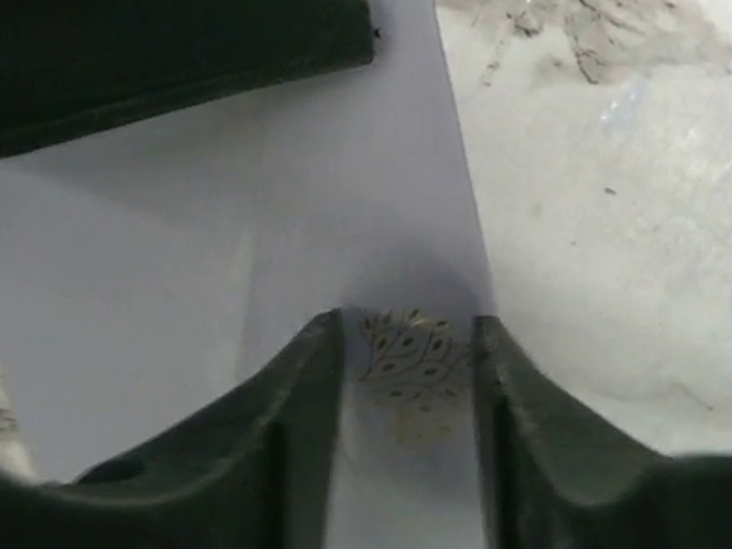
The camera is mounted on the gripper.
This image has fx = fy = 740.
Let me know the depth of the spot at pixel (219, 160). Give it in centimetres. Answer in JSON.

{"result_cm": 15.5}

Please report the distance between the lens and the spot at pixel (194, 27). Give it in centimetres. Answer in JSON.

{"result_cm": 11.8}

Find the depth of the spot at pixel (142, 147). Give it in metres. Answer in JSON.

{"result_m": 0.157}

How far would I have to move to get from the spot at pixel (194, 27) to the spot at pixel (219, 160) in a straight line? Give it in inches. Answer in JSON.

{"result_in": 1.6}

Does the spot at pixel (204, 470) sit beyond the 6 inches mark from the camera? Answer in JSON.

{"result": false}

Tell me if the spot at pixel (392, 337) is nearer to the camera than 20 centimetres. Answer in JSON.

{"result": true}

